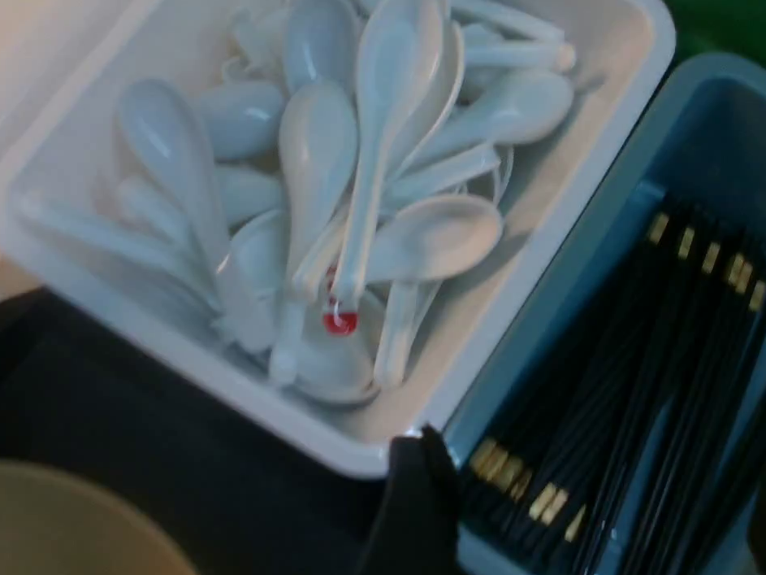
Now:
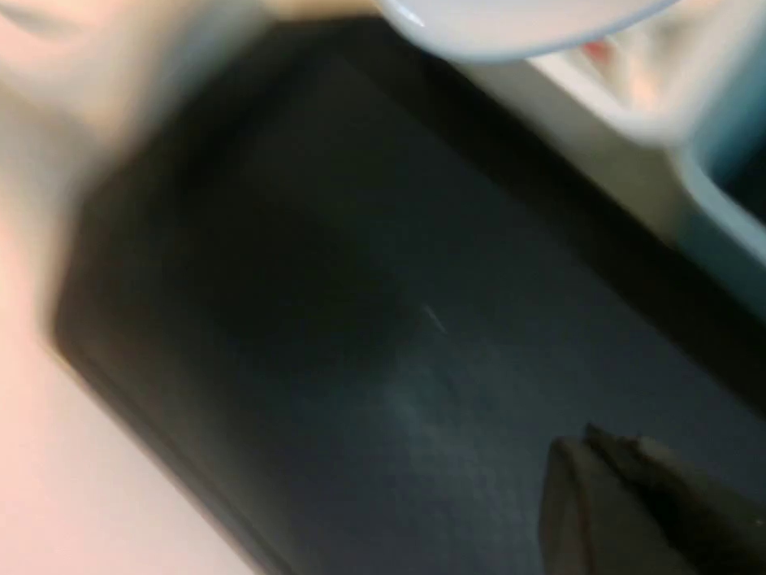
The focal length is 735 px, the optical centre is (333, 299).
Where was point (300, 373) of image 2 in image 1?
out of view
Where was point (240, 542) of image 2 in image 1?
out of view
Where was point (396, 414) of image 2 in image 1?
out of view
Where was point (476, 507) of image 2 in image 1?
out of view
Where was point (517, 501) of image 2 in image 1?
out of view
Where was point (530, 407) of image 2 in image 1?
out of view
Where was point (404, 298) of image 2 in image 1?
out of view
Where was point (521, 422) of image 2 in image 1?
out of view
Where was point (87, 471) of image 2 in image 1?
out of view
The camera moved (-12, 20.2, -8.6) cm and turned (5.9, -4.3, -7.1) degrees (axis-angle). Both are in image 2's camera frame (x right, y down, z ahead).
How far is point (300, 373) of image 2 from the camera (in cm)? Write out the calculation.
Same point in image 1: out of view, so can't triangulate
Depth ≈ 42.7 cm
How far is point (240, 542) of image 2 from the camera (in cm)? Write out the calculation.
Same point in image 1: out of view, so can't triangulate
Depth ≈ 39.5 cm
